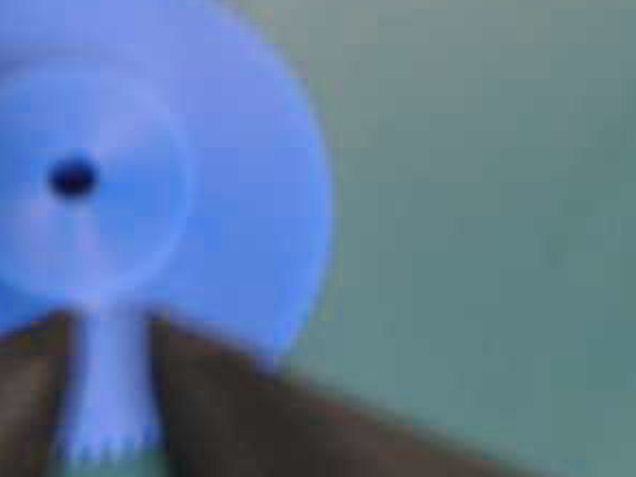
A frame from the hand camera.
| range to point (567, 274) (millimeters) | 350 |
| range to point (476, 389) (millimeters) | 329 |
| range to point (420, 146) (millimeters) | 354 |
| range to point (335, 302) (millimeters) | 329 |
| range to point (296, 341) (millimeters) | 321 |
| range to point (302, 367) (millimeters) | 321 |
